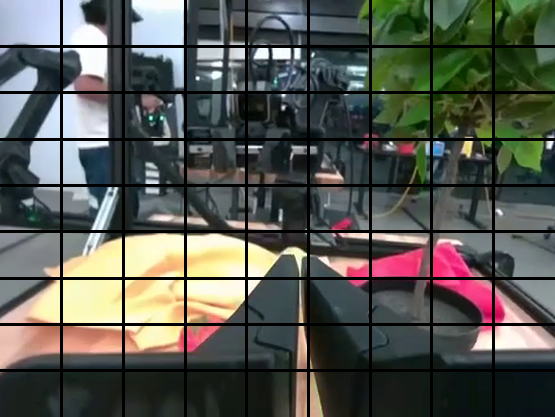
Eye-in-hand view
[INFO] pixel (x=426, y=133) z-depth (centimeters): 30.6
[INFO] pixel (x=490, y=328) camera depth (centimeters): 53.4
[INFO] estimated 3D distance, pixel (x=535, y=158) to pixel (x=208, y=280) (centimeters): 44.8
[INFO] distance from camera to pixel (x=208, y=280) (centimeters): 58.5
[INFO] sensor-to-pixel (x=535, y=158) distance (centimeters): 31.3
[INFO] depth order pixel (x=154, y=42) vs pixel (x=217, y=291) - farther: pixel (x=154, y=42)
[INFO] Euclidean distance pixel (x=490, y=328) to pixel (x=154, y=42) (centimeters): 402.1
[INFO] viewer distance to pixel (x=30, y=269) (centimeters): 252.8
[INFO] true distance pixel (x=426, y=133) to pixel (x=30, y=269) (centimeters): 290.0
